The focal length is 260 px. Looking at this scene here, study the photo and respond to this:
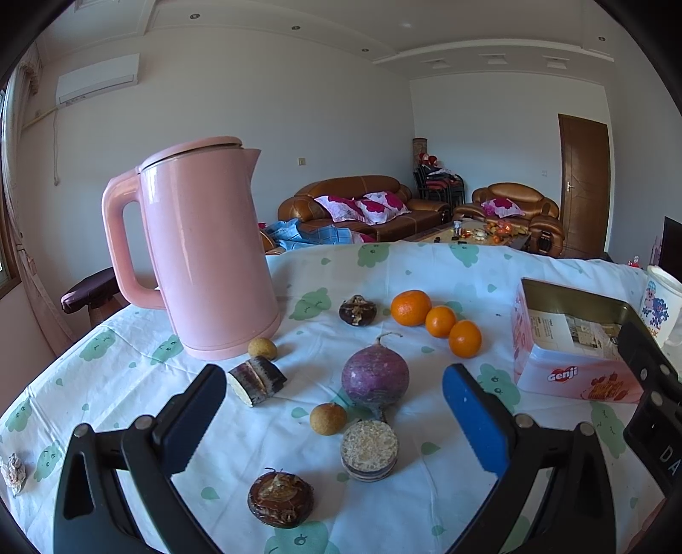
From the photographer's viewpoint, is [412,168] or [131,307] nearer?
[131,307]

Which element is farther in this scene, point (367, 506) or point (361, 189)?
point (361, 189)

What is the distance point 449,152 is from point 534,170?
150.3 centimetres

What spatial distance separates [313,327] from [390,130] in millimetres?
4203

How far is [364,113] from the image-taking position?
10.051ft

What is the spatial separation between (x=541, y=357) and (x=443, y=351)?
0.11m

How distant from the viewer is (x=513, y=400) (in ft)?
0.56

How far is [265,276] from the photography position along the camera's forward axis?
296 millimetres

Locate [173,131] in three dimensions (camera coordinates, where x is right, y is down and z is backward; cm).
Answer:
(-140.3, -140.5, -164.6)

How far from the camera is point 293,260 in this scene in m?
0.39

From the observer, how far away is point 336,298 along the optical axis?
1.140ft

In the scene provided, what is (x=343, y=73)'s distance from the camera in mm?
2613

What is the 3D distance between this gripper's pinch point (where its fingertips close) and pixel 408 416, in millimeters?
100

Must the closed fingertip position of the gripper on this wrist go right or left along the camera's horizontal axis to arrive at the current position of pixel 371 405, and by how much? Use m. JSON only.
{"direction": "right", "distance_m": 0.028}

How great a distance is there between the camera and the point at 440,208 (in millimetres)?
3141

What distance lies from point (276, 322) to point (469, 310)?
244 millimetres

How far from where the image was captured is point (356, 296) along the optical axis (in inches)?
12.26

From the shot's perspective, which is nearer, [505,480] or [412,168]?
[505,480]

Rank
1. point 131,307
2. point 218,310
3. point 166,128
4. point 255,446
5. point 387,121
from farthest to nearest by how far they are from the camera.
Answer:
1. point 387,121
2. point 166,128
3. point 131,307
4. point 218,310
5. point 255,446

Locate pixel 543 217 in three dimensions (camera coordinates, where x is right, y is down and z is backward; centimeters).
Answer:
(268.8, -94.3, -243.5)

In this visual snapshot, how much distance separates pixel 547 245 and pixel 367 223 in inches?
87.23

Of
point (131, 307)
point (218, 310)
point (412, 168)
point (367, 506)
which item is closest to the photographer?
point (367, 506)

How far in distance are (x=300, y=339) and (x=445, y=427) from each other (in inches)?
7.00

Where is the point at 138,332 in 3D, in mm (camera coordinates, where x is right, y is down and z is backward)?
(-279, 58, -294)

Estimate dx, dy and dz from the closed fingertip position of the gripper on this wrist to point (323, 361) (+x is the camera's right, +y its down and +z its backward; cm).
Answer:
(-0.9, 3.4, -11.9)

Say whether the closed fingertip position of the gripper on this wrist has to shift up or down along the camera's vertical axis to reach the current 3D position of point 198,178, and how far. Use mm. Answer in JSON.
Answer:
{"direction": "up", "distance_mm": 139}

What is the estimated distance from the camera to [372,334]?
28.7 centimetres
